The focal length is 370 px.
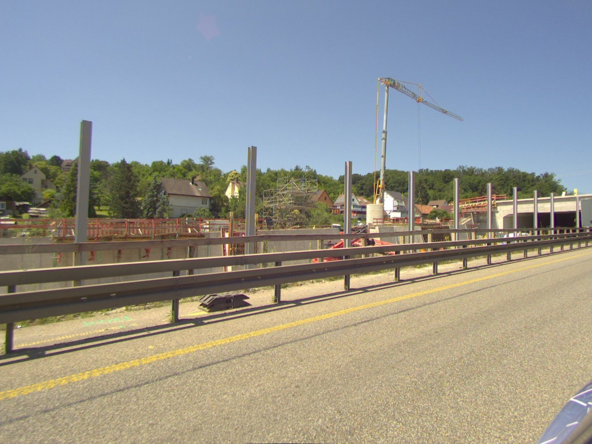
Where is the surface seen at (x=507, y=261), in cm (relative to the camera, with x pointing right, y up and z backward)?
(798, -141, -1408)

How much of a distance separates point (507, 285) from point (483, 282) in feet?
1.76

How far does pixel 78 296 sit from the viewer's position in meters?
26.2

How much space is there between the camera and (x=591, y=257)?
15785 mm

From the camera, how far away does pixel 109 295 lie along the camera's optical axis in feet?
90.5

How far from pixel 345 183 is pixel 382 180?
57729 mm

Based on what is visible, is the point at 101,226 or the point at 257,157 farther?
the point at 101,226

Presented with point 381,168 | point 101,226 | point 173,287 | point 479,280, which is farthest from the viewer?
point 381,168

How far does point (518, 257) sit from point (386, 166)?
57.7 meters

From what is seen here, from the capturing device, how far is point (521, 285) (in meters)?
8.74

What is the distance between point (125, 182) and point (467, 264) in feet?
170

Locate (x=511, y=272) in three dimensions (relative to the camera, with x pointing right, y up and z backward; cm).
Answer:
(632, -142, -1095)

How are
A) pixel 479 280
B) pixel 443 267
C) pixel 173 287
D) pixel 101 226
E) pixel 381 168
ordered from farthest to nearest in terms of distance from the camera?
pixel 381 168 → pixel 173 287 → pixel 101 226 → pixel 443 267 → pixel 479 280

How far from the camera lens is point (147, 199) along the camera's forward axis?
5978 centimetres

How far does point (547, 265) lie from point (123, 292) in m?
27.2

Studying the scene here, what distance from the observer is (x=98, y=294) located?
2707 centimetres

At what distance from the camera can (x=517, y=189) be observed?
28.9 meters

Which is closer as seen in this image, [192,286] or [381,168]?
[192,286]

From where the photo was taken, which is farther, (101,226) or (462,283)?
(101,226)

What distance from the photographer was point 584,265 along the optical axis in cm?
1261

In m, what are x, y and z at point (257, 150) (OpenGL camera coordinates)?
(-1.30, 2.34, -12.34)

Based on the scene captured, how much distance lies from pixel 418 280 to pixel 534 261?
7334mm

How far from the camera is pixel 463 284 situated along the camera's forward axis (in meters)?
8.82
